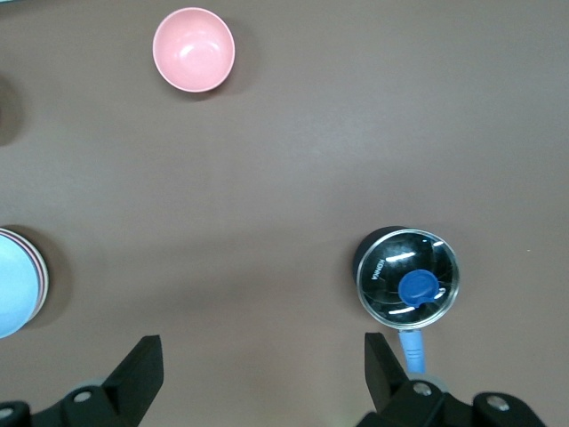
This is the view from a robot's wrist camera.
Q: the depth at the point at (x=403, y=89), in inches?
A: approximately 24.4 in
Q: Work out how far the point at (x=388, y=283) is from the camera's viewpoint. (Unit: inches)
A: approximately 22.4 in
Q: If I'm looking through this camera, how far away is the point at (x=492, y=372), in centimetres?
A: approximately 68.0 cm
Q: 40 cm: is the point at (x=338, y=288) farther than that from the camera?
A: yes
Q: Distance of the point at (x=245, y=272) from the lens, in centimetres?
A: approximately 66.1 cm
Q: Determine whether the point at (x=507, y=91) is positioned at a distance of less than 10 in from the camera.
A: no
